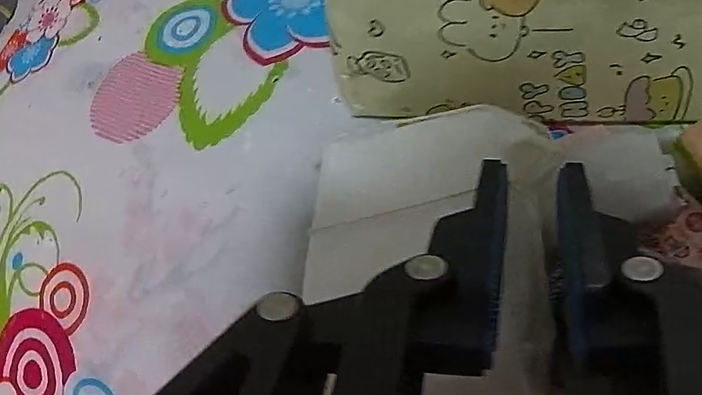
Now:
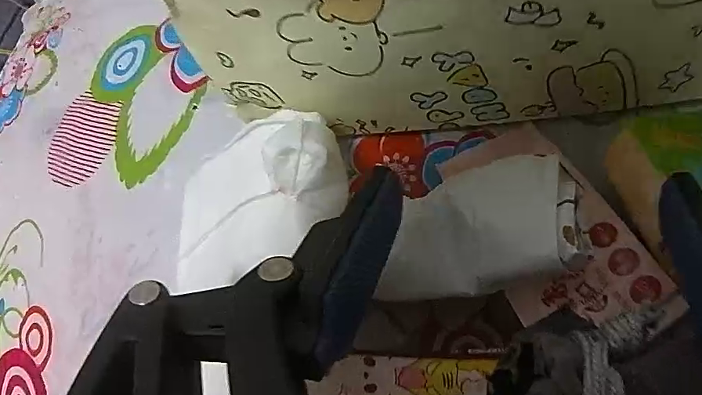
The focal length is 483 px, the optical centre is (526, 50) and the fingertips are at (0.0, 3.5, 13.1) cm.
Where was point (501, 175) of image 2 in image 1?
[624, 149]
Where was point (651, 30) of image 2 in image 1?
out of view
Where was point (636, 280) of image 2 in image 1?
out of view
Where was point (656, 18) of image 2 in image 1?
out of view
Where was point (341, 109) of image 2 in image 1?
[456, 90]
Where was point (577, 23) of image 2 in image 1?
[666, 42]
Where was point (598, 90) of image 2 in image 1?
[661, 100]
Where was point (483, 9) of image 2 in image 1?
[605, 21]
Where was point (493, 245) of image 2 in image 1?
[620, 199]
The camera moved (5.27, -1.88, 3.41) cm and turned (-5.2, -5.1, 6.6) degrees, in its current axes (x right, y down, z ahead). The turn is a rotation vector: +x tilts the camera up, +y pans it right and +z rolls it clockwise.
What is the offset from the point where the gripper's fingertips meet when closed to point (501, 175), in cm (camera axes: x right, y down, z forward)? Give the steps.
Match in image 1: (624, 149)
Lens distortion: small
Corrected for the turn = (624, 149) rotated by (5.2, 5.1, -6.6) degrees = (676, 91)
Disparity in x = 676 - 501 = 175 px
Pixels from centre = 676 - 526 = 150 px
Depth = (focal length * move right - pixels from centre * move ahead) / disparity = (483 * 5.27 - 150 * 3.41) / 175 = (2545.41 - 511.5) / 175 = 2033.91 / 175 = 11.6 cm
Right of the camera = (x - centre x) * depth / focal length = (501 - 526) * 11.6 / 483 = -0.6 cm
Down from the camera = (y - centre y) * depth / focal length = (175 - 50) * 11.6 / 483 = 3.0 cm
Offset = (right, down, depth) - fingertips = (-0.6, 3.0, 11.6) - (0.0, 3.5, 13.1) = (-0.6, -0.5, -1.5) cm
Between the fingers? yes
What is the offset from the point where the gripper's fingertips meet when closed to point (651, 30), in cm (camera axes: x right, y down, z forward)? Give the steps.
Match in image 1: out of view, so can't triangulate
Depth by eye: about 14.5 cm
Right of the camera = (x - centre x) * depth / focal length = (651 - 526) * 14.5 / 483 = 3.8 cm
Down from the camera = (y - centre y) * depth / focal length = (30 - 50) * 14.5 / 483 = -0.6 cm
Offset = (right, down, depth) - fingertips = (3.8, -0.6, 14.5) - (0.0, 3.5, 13.1) = (3.8, -4.1, 1.4) cm
Between the fingers? no
